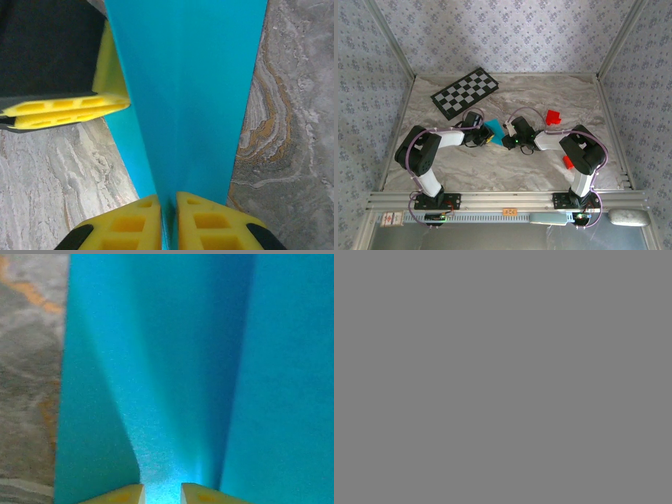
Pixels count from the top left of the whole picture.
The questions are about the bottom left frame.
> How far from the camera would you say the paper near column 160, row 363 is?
7.1 cm
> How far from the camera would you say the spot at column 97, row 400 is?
6.6 cm
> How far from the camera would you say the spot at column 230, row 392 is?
8.1 cm
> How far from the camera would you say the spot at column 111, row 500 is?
7.4 cm
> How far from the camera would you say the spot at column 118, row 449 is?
7.5 cm
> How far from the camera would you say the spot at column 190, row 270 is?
6.5 cm
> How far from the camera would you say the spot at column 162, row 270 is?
6.2 cm
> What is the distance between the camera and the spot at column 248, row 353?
7.5 cm
